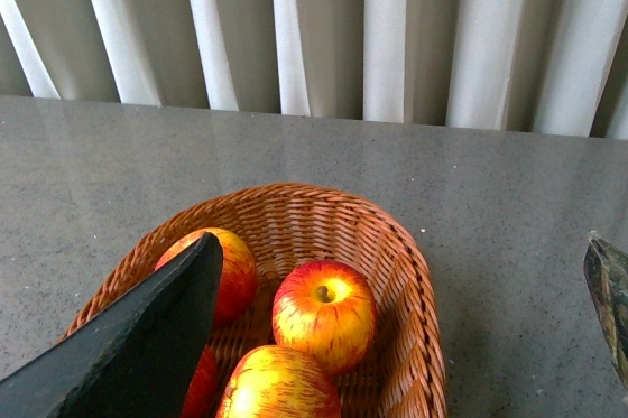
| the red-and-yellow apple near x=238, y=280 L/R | Left |
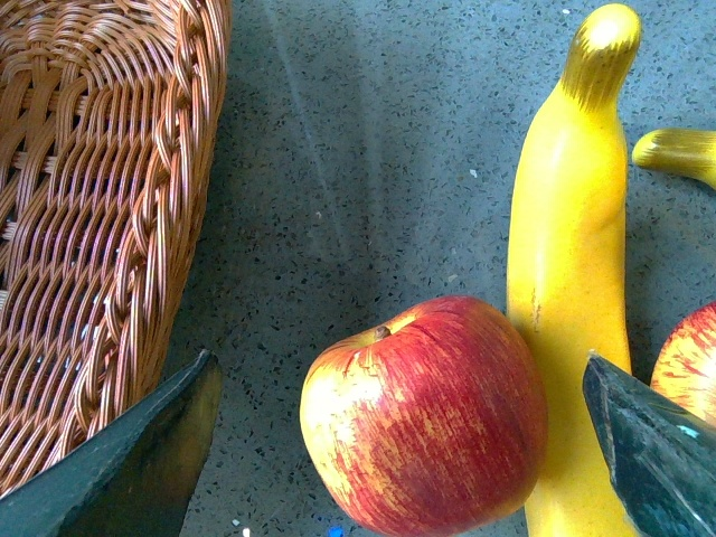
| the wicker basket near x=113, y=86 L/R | Left |
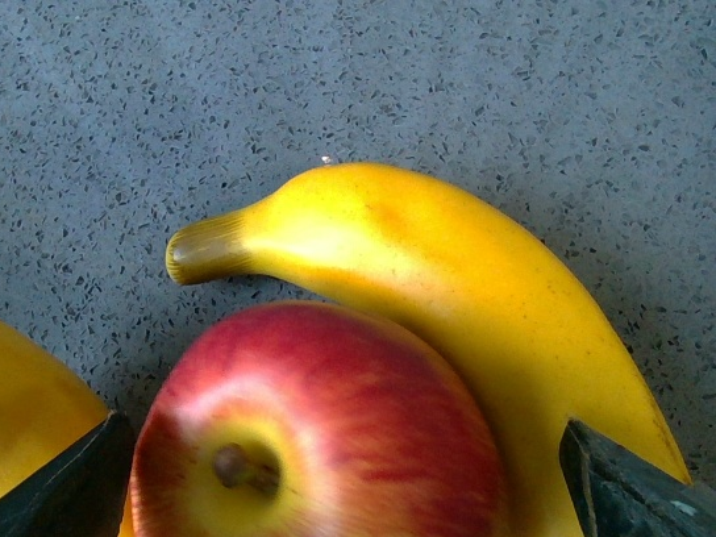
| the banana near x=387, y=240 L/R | Right |
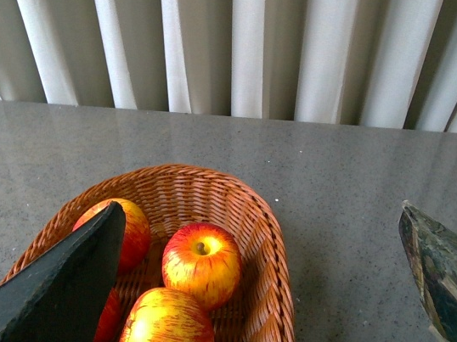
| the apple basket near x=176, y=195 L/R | Left |
